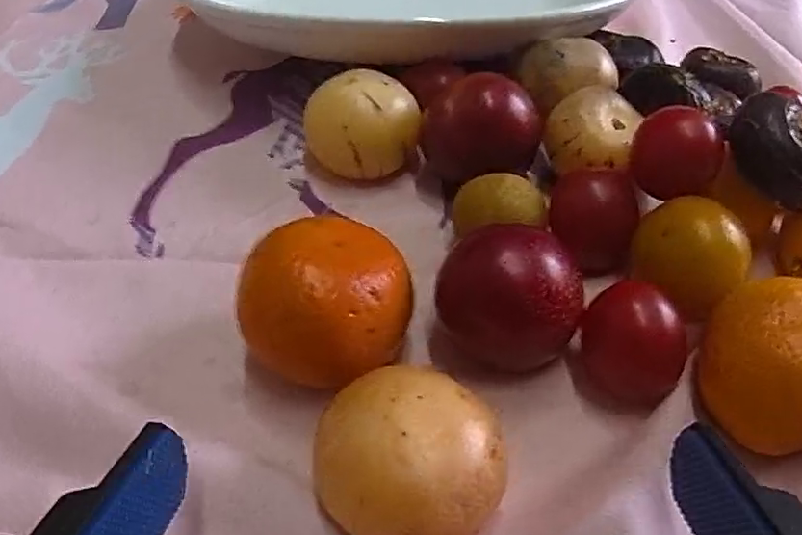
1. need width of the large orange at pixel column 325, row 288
4.2cm
